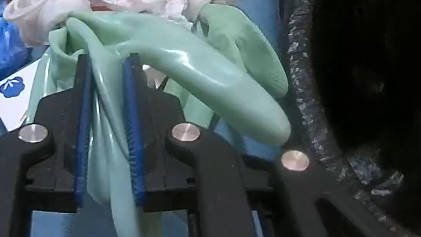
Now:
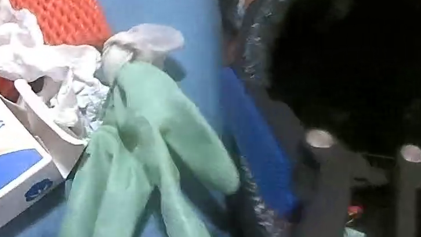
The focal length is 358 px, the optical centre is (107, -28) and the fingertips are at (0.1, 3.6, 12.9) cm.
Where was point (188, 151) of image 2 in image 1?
[251, 60]
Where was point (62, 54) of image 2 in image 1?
out of view
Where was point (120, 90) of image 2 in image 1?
[202, 23]
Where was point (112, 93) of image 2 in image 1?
[196, 26]
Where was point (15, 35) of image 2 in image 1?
out of view
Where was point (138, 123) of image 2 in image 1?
[218, 37]
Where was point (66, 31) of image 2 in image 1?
out of view
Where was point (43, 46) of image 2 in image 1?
out of view
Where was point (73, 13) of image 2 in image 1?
out of view
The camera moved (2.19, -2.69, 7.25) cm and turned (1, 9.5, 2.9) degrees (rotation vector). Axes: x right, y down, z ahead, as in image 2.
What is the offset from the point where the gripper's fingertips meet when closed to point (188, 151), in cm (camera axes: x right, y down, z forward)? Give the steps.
In image 1: (251, 60)
Lens distortion: too large to triangulate
Depth by eye ≈ 14.5 cm
Right of the camera ≈ 3.7 cm
Down from the camera ≈ 8.1 cm
From the fingertips = (right, down, depth) - fingertips = (3.7, 8.1, 14.5) - (0.1, 3.6, 12.9) = (3.6, 4.5, 1.6) cm
Between the fingers? no
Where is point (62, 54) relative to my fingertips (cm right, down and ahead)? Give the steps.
In image 1: out of view, so can't triangulate
Depth by eye ≈ 21.0 cm
Right of the camera = (x - centre x) · depth / focal length = (62 - 107) · 21.0 / 358 = -2.6 cm
Down from the camera = (y - centre y) · depth / focal length = (54 - (-28)) · 21.0 / 358 = 4.8 cm
From the fingertips = (right, down, depth) - fingertips = (-2.6, 4.8, 21.0) - (0.1, 3.6, 12.9) = (-2.7, 1.2, 8.1) cm
Between the fingers? no
